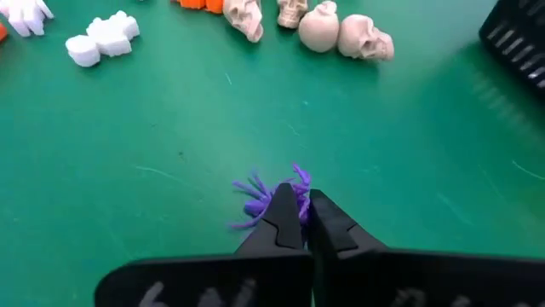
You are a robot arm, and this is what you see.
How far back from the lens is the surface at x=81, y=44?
That's 0.127 m.
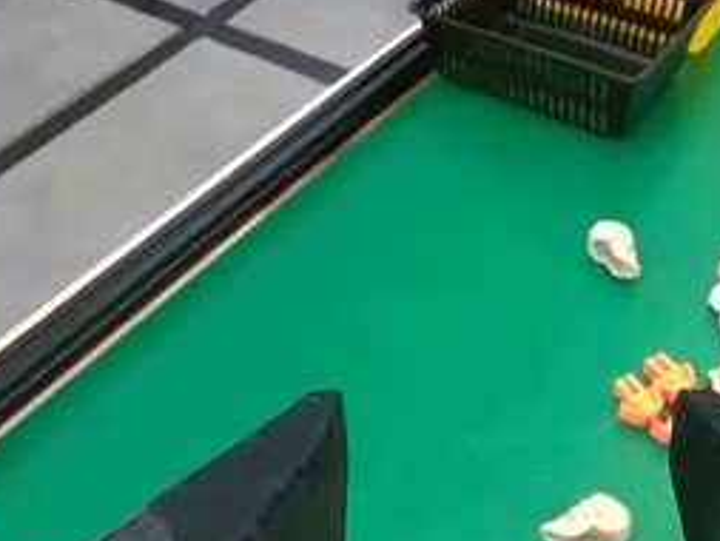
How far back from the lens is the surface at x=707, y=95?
That's 0.535 m.
